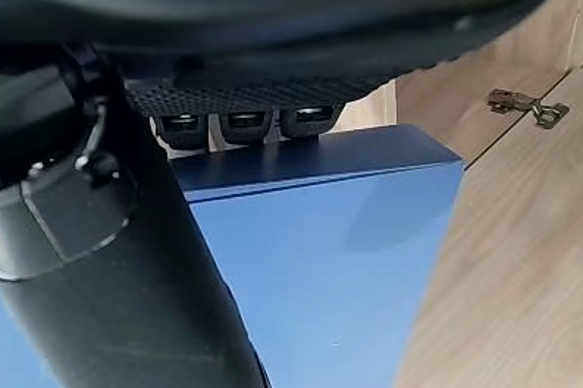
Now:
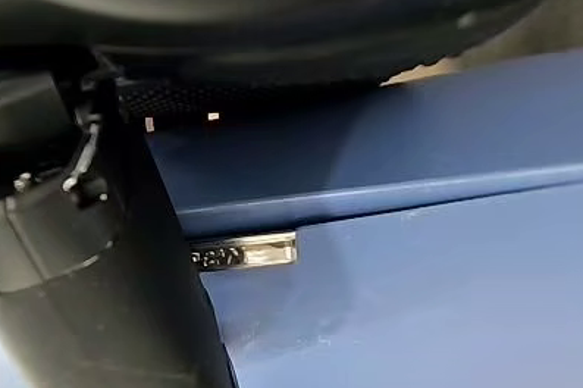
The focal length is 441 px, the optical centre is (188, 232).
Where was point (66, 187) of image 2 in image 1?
moved
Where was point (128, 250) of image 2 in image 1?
on the gripper
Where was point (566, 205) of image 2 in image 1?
out of view
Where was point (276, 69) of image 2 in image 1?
on the gripper
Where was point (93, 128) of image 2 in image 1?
on the gripper
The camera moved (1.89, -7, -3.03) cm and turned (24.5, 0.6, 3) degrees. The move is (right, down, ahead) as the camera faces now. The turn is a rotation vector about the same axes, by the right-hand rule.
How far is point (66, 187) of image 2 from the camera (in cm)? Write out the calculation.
Match in image 1: it moved, so can't triangulate
Depth by eye ≈ 5.8 cm
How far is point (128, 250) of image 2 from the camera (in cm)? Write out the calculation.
Match in image 1: it moves with the camera, so can't triangulate
Depth by eye ≈ 6.6 cm
